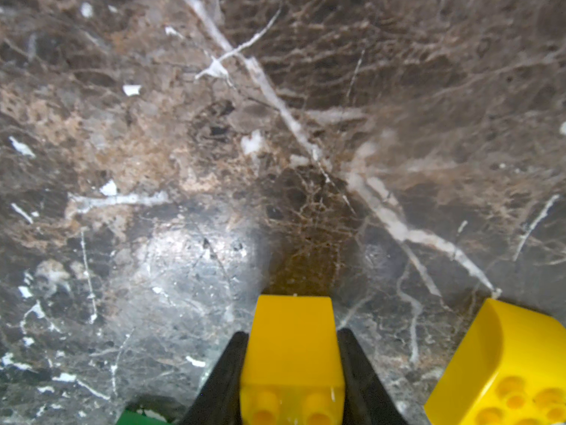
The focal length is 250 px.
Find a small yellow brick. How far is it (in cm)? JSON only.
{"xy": [292, 358], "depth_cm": 7.9}
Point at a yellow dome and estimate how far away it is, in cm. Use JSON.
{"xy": [505, 366], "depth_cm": 9.4}
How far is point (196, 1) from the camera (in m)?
0.082
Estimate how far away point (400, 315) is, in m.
0.111
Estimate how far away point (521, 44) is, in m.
0.081
